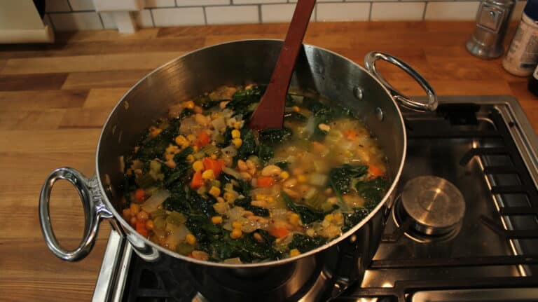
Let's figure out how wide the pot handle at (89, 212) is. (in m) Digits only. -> 0.089
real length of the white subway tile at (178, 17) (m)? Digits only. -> 0.080
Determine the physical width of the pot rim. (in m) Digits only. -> 0.285
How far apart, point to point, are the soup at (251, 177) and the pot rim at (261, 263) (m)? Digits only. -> 0.211
